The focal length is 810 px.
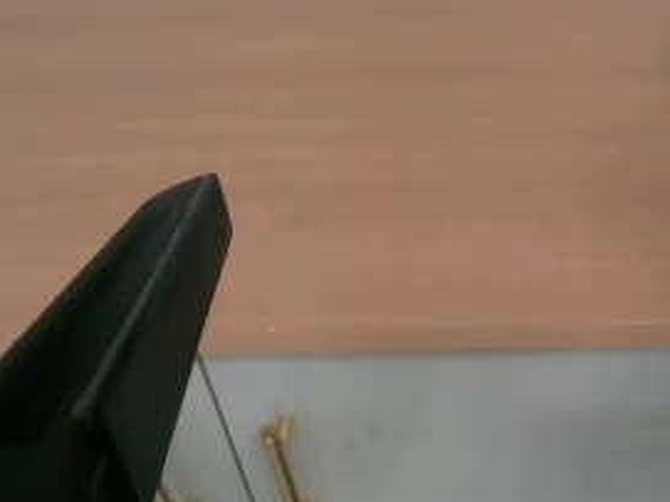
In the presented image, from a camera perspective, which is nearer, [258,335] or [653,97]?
[258,335]

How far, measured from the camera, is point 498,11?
2.192 feet

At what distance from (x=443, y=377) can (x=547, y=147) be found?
17.1 cm

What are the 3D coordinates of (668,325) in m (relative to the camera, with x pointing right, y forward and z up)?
(0.168, 0.388, -0.038)

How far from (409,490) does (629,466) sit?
0.146 meters

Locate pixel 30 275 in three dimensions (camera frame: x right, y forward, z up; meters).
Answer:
(-0.165, 0.478, -0.013)

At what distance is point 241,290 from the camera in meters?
0.444

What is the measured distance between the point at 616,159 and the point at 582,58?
13.4 centimetres

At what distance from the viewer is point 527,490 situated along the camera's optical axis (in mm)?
532

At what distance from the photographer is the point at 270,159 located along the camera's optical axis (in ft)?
1.756

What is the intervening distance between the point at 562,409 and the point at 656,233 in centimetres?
11.6

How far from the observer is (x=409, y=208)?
1.569 feet

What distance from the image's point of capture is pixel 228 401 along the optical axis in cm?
47.5

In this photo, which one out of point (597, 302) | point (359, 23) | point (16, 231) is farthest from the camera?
point (359, 23)

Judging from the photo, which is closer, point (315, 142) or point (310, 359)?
point (310, 359)

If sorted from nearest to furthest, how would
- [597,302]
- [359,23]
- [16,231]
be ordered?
[597,302]
[16,231]
[359,23]

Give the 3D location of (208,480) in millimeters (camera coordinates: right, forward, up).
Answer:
(-79, 547, -149)

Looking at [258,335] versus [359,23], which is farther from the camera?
[359,23]

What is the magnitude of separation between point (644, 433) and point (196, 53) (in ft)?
1.443

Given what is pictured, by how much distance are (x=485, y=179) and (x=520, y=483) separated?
7.99 inches

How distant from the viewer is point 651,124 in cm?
51.7

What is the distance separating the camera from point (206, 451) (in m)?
0.521

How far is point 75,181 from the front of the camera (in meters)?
0.542
